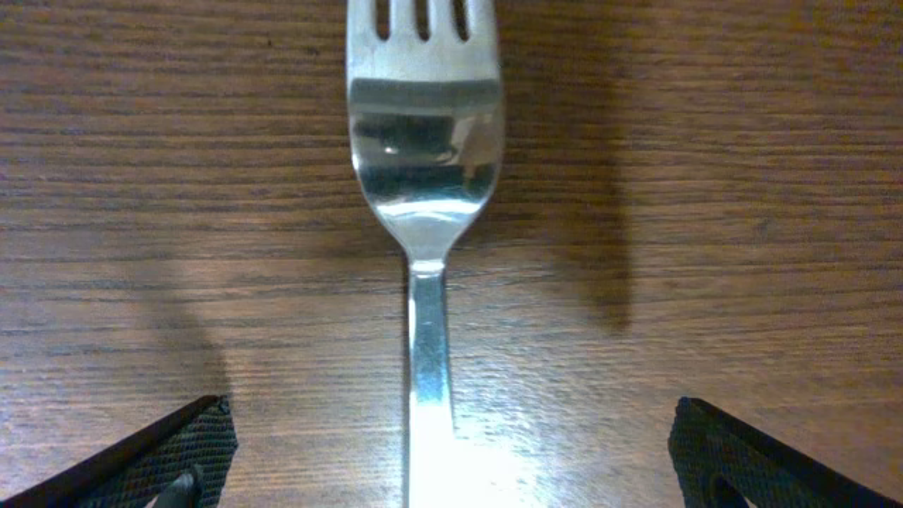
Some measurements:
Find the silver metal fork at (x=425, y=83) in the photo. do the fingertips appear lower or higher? Lower
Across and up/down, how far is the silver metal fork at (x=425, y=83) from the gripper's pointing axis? Left by 0.4 centimeters / up by 6.5 centimeters
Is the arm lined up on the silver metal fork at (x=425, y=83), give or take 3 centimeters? No
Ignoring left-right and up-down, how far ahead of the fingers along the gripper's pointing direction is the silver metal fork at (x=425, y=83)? 1.1 centimeters
